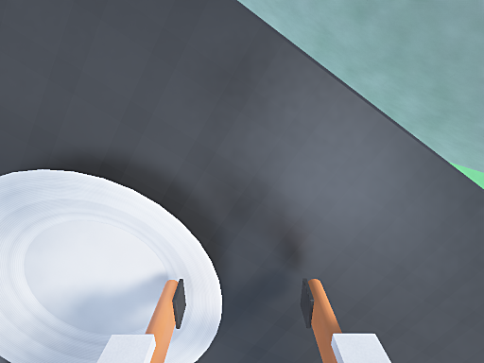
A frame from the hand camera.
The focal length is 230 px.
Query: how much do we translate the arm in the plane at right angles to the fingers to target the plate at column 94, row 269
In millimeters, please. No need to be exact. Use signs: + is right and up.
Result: [-103, 6]
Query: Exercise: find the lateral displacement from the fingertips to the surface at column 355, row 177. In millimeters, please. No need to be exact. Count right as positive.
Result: 69
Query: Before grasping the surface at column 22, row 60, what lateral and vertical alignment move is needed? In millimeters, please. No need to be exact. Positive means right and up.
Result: [-114, 136]
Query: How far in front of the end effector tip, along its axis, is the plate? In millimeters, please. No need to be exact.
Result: 13
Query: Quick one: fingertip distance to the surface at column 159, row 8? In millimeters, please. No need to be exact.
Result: 165
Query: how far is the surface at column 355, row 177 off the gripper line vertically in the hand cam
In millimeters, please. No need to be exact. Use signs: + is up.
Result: 72
